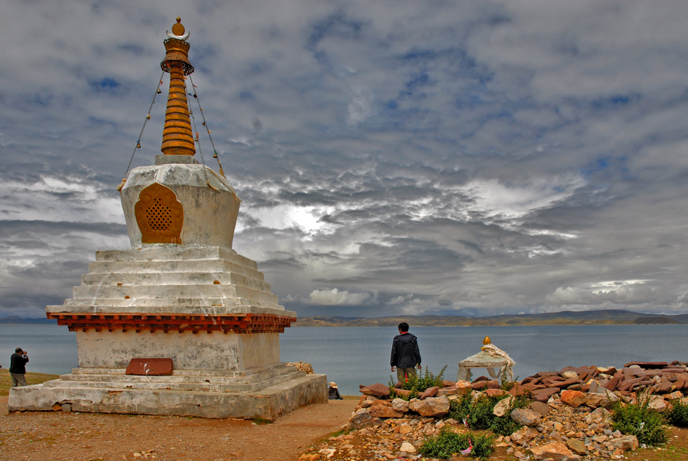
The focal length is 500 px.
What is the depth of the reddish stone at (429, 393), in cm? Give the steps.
Edge pixels: (419, 398), (439, 388)
Real size ≈ 40.2 cm
Apparent size = √((439 − 419)² + (398 − 388)²) = 22 px
Distance from the camera = focal length × real size ÷ apparent size = 500 × 40.2 ÷ 22 = 913.6 cm
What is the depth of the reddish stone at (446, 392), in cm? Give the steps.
Edge pixels: (435, 395), (456, 390)
Real size ≈ 38.0 cm
Apparent size = √((456 − 435)² + (395 − 390)²) = 22 px
Distance from the camera = focal length × real size ÷ apparent size = 500 × 38.0 ÷ 22 = 863.6 cm
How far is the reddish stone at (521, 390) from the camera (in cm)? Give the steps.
Edge pixels: (508, 391), (530, 390)
Real size ≈ 37.7 cm
Apparent size = √((530 − 508)² + (391 − 390)²) = 22 px
Distance from the camera = focal length × real size ÷ apparent size = 500 × 37.7 ÷ 22 = 856.8 cm
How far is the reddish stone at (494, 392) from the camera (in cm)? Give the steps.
Edge pixels: (484, 392), (506, 392)
Real size ≈ 37.8 cm
Apparent size = 506 − 484 = 22 px
Distance from the camera = focal length × real size ÷ apparent size = 500 × 37.8 ÷ 22 = 859.1 cm
